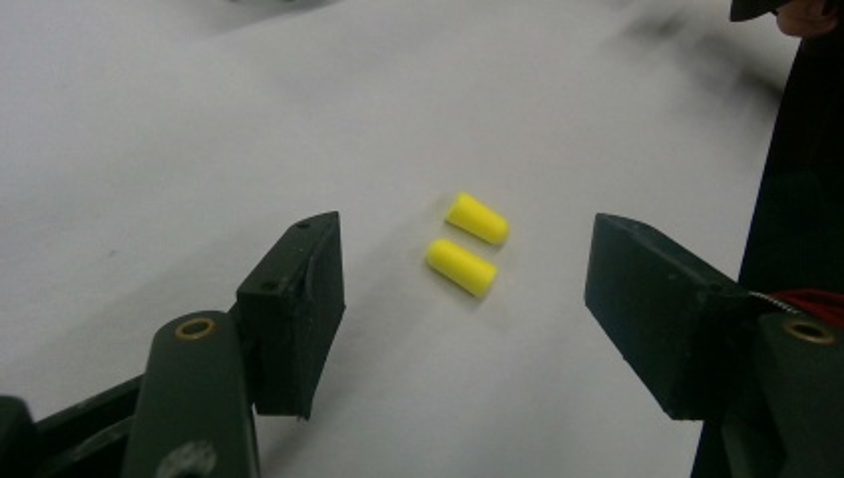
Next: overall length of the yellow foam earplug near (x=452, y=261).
25mm
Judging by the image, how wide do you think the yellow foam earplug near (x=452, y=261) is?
11mm
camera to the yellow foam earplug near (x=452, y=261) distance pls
151mm
